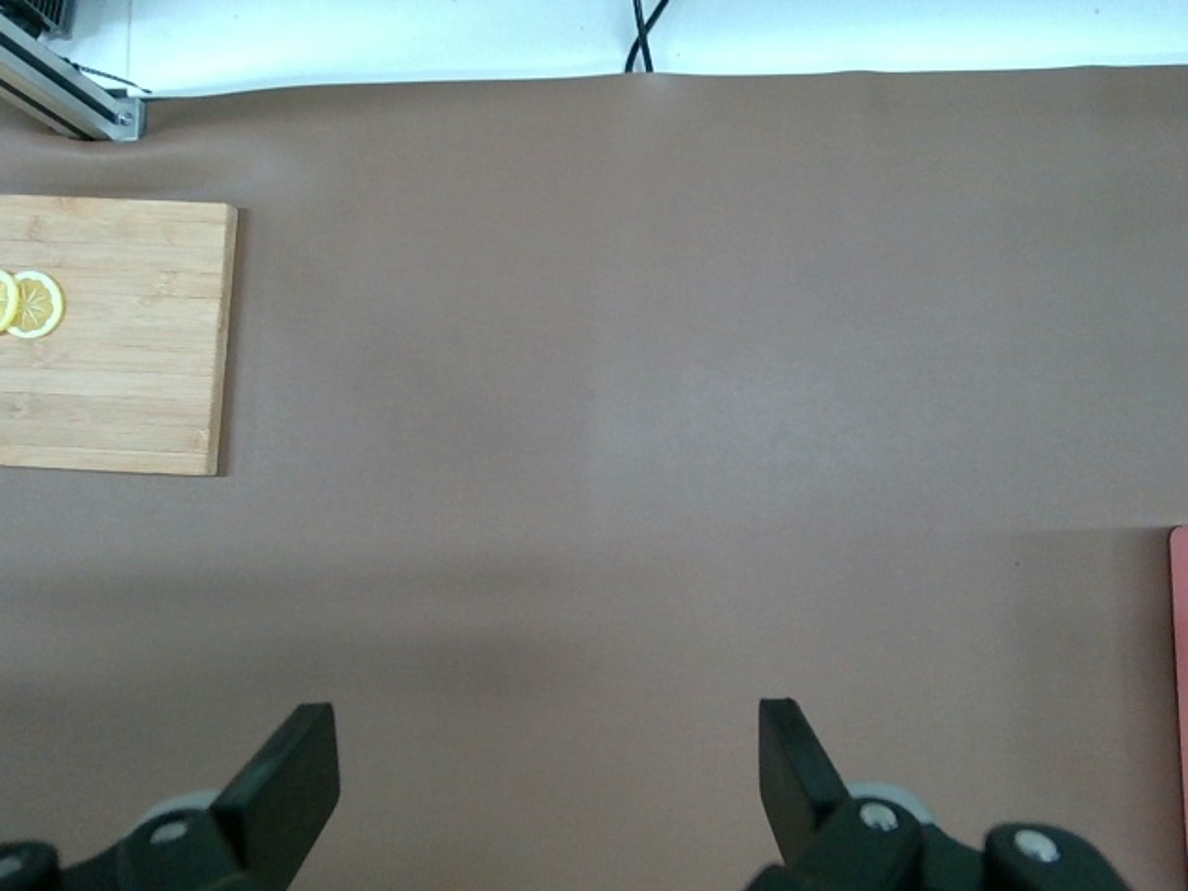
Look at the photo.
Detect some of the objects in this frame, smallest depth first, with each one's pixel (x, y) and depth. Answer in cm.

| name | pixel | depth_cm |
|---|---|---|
| wooden cutting board | [130, 377] | 60.6 |
| lemon slice | [10, 290] | 60.9 |
| lemon slice | [41, 307] | 61.1 |

